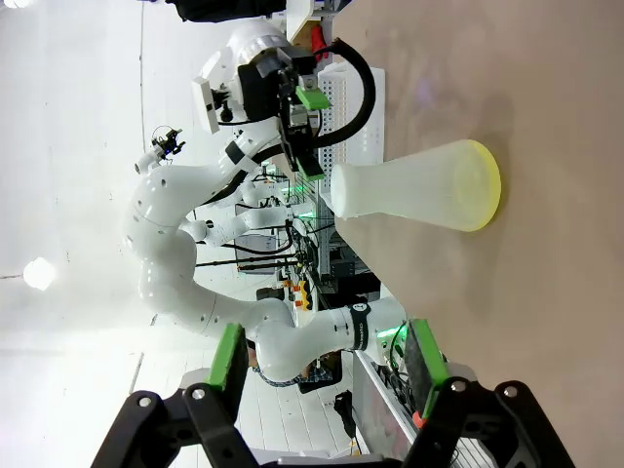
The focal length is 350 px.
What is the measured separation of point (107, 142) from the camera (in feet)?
12.573

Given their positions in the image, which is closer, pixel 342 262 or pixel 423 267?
pixel 423 267

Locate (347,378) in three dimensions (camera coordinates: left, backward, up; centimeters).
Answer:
(-33.3, -332.2, -138.6)

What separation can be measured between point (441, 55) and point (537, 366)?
390 millimetres

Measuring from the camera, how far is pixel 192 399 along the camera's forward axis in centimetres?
9.4

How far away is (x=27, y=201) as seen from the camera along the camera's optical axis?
3788 millimetres

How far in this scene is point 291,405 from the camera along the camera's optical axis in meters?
3.276

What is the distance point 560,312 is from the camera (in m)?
0.262

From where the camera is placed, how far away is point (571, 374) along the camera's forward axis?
0.242 m

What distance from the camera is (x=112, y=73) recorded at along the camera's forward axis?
11.659 feet

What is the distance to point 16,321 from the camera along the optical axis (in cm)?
384.8

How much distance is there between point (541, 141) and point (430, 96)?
0.697ft

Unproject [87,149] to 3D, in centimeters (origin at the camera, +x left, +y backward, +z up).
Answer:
(294.7, -380.1, 117.4)

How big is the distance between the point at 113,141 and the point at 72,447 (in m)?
3.535

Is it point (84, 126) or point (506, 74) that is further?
point (84, 126)

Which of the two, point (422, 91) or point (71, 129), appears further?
point (71, 129)

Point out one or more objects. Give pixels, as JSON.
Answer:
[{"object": "flask", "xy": [419, 191]}]

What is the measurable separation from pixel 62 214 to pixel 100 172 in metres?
0.883
